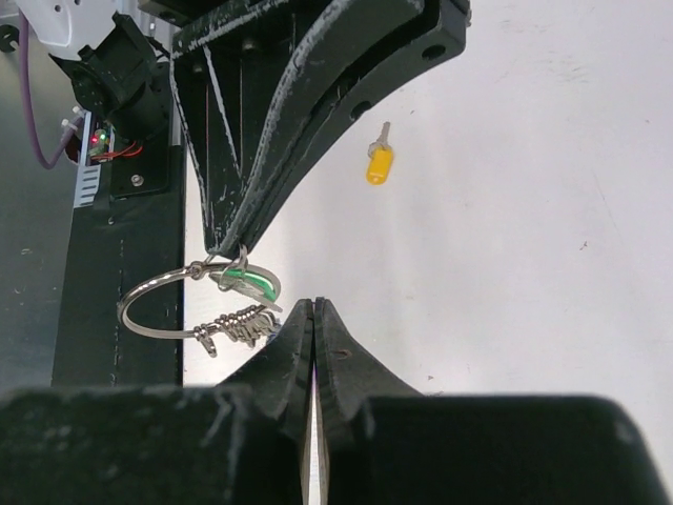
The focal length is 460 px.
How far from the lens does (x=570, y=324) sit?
0.431 meters

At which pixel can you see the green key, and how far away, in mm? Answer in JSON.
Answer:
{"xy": [250, 281], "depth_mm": 219}

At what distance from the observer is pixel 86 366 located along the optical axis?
0.441 m

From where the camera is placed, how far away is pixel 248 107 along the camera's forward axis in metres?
0.176

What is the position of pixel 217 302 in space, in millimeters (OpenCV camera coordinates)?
(-122, 51, 457)

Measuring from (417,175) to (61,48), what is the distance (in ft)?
1.242

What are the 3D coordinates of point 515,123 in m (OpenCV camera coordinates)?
(0.204, -0.147, 0.525)

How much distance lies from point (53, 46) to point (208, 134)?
1.145 feet

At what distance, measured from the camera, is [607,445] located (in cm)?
3.1

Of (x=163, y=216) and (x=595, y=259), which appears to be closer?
(x=595, y=259)

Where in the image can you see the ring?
(147, 310)

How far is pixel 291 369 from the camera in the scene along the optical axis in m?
0.087

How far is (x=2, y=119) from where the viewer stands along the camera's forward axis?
0.583 m

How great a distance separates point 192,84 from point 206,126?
0.017 metres

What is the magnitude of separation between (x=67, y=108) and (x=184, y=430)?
2.238ft

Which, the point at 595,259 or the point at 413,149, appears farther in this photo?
the point at 413,149

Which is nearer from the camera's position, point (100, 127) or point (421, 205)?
point (421, 205)

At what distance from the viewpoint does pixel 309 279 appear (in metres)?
0.463

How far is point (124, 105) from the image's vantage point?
485 mm
